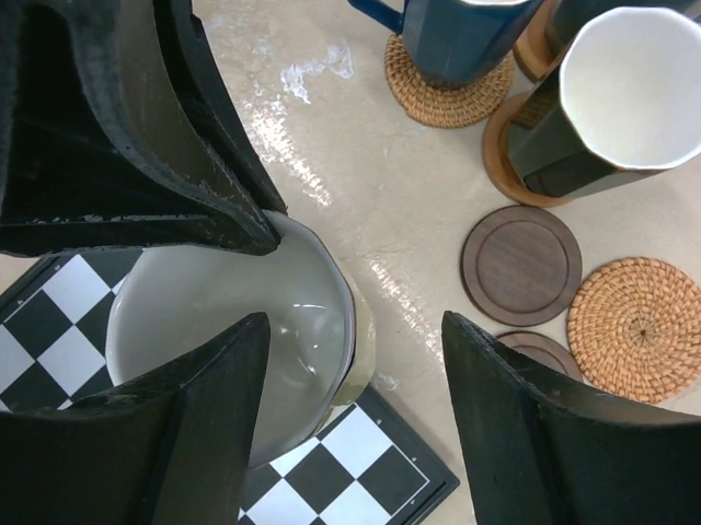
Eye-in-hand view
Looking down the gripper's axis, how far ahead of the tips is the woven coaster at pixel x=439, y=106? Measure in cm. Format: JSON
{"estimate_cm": 21.9}
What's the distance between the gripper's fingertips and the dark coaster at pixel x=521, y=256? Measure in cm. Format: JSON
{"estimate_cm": 20.9}
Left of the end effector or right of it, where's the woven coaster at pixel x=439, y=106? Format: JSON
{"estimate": "right"}
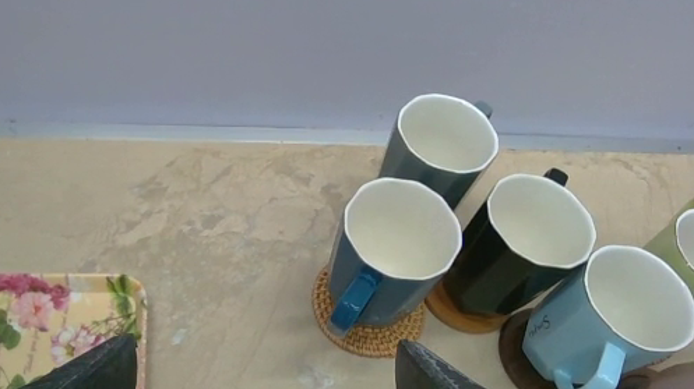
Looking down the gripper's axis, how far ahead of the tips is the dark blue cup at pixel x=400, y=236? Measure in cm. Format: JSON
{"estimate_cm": 18.5}
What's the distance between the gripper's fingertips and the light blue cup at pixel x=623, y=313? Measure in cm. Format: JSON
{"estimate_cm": 34.8}
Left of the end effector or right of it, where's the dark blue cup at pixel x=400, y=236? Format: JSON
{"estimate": "right"}
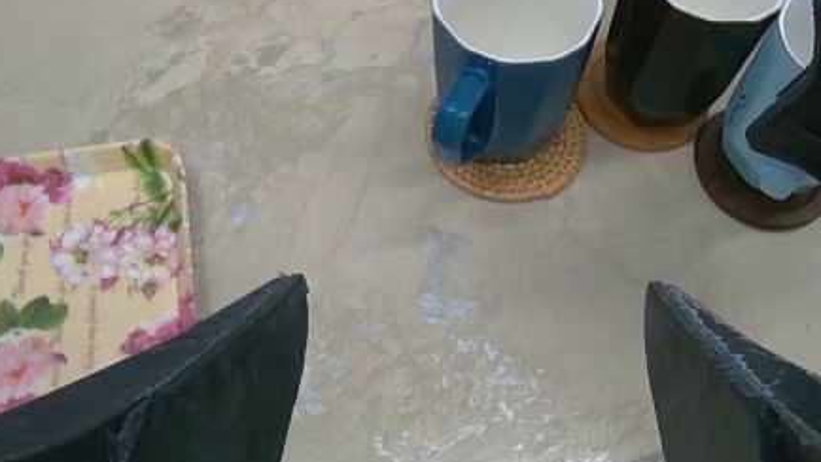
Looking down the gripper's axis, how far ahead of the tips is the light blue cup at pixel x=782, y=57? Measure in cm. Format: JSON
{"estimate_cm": 20.5}
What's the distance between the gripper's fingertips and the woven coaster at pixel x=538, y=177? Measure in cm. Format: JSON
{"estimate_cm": 29.2}
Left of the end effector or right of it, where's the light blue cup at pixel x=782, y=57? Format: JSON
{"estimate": "right"}
